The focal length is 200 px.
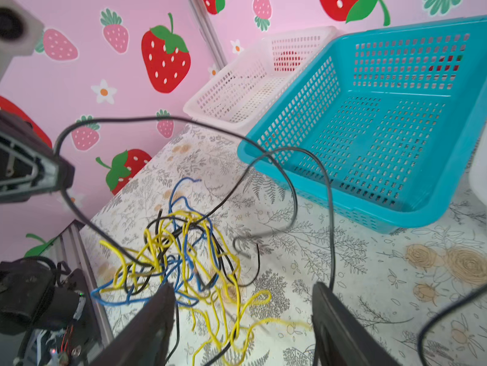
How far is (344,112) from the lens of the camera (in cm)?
43.2

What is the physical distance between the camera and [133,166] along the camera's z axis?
2.307 feet

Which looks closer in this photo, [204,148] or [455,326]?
[455,326]

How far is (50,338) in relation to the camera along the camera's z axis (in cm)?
37.8

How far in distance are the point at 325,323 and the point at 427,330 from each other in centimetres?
22.1

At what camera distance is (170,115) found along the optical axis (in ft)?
2.410

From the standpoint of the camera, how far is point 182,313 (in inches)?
12.76

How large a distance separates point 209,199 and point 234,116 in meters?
0.273

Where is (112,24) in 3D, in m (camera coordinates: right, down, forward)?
(-0.361, -0.410, 0.553)

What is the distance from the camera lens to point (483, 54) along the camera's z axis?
295 mm

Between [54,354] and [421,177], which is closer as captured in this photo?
[421,177]

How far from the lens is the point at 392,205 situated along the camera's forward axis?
28.8cm

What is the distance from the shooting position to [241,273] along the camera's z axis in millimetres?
322

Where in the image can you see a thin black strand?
[330, 221]

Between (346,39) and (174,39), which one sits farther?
(174,39)

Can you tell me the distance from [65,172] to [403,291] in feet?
1.106

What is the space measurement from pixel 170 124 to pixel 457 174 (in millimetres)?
754

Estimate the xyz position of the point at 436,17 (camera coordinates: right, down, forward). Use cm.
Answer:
(35.5, -28.4, 36.8)
